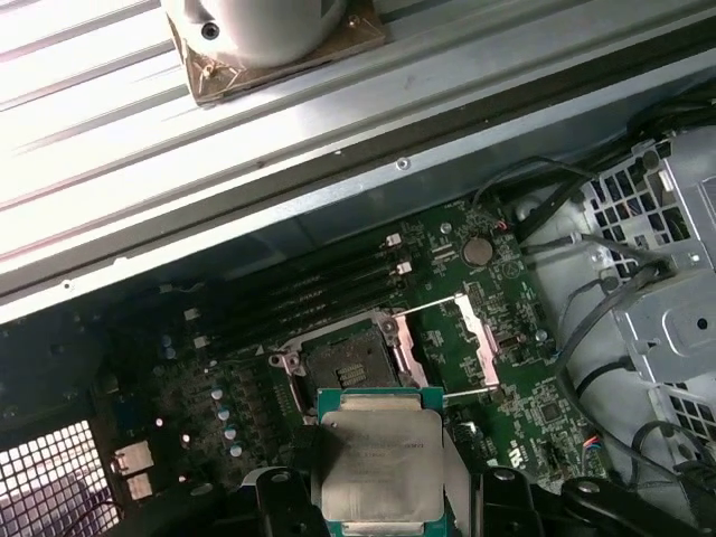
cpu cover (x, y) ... x=480, y=336
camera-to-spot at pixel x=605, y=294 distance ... 31.9 cm
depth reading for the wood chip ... not in the image
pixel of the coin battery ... x=478, y=251
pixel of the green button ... no green button in view
